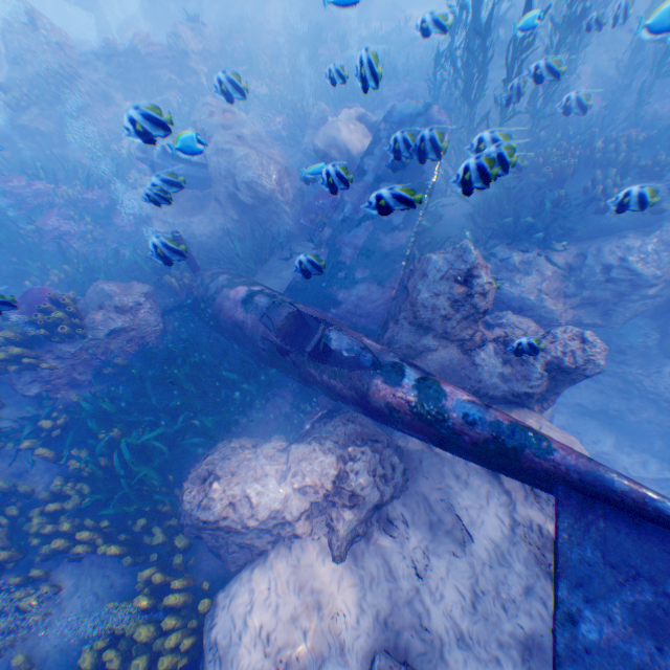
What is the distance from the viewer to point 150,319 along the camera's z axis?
7883 millimetres

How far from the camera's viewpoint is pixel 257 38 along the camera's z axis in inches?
647

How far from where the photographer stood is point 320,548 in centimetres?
454

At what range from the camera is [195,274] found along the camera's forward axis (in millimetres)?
8000

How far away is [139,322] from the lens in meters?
7.65

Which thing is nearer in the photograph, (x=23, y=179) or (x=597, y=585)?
(x=597, y=585)

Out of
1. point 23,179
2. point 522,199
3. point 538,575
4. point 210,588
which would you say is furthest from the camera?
point 23,179

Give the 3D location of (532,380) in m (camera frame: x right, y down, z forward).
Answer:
(3.12, 0.72, 5.30)

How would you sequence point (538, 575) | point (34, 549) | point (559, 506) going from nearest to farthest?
point (559, 506) < point (538, 575) < point (34, 549)

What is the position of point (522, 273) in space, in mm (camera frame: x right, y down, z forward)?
(4459, -1453, 7949)

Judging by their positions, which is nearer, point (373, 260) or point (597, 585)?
point (597, 585)

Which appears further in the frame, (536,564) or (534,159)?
(534,159)

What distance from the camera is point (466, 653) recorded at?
12.7 ft

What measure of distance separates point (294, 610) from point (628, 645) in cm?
333

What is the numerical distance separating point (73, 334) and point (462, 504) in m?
7.71

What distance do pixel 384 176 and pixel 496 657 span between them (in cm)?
863

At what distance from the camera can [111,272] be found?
9.99m

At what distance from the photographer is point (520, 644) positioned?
12.3 feet

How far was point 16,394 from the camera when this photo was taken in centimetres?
697

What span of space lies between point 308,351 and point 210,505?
246 centimetres

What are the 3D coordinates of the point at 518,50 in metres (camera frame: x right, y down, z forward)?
(3.85, -5.95, 7.02)

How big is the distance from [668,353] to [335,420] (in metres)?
9.74

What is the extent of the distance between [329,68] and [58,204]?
35.8 ft
